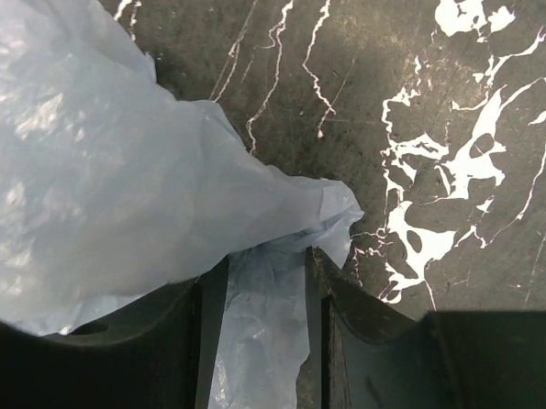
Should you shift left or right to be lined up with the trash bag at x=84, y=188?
left
